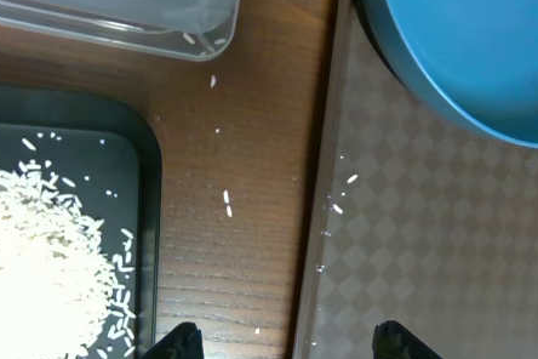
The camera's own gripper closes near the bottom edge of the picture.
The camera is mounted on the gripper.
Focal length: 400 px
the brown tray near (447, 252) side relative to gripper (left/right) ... right
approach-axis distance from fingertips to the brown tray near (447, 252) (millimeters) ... 137
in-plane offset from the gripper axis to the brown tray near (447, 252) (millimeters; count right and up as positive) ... (103, -64)
